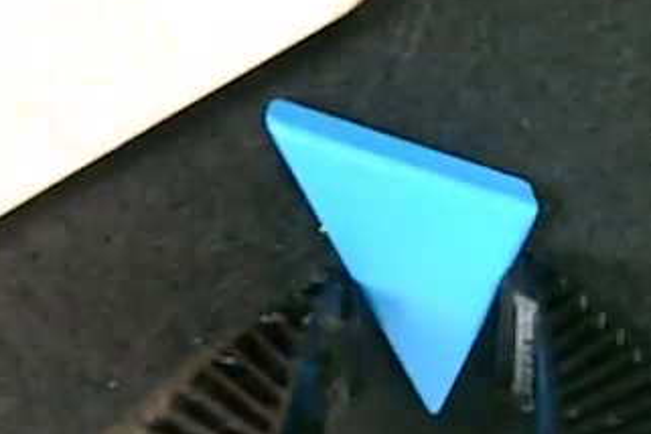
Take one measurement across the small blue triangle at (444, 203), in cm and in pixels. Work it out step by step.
Physical size ≈ 2.4 cm
Edge pixels: (343, 262), (500, 172)
Apparent size = √((500 - 343)² + (262 - 172)²) = 181 px
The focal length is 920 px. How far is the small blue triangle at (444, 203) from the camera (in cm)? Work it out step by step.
Distance from the camera = focal length × physical size / apparent size = 920 × 2.4 / 181 = 12.2 cm
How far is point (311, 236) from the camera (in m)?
0.124
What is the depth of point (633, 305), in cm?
13.1
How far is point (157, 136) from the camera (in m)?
0.117
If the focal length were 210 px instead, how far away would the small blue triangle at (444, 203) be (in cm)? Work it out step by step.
Distance from the camera = focal length × physical size / apparent size = 210 × 2.4 / 181 = 2.8 cm
